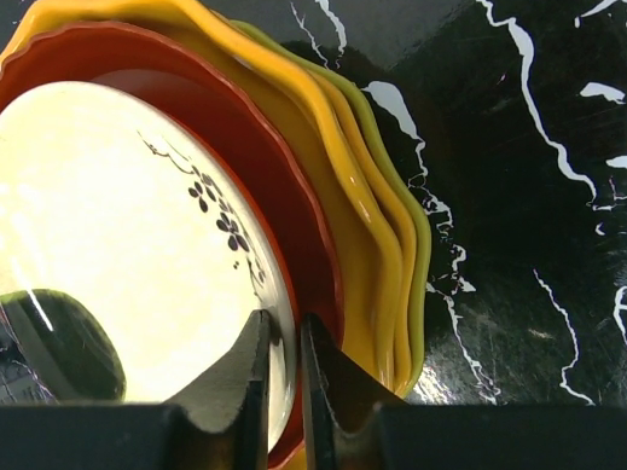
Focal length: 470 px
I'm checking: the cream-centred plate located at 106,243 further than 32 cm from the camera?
No
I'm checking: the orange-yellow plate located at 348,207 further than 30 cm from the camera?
No
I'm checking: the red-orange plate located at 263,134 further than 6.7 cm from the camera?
Yes
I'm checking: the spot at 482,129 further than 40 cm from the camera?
No
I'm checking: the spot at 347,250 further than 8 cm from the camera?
Yes
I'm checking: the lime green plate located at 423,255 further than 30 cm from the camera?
No
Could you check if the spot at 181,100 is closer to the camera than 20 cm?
Yes
